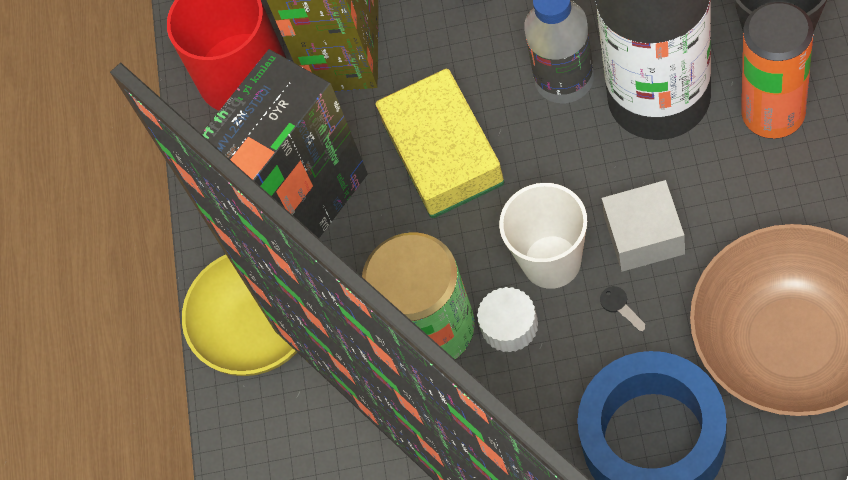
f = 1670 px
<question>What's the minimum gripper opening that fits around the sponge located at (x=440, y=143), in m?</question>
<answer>0.07 m</answer>
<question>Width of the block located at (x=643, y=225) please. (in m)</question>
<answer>0.06 m</answer>
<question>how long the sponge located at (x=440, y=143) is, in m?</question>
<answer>0.11 m</answer>
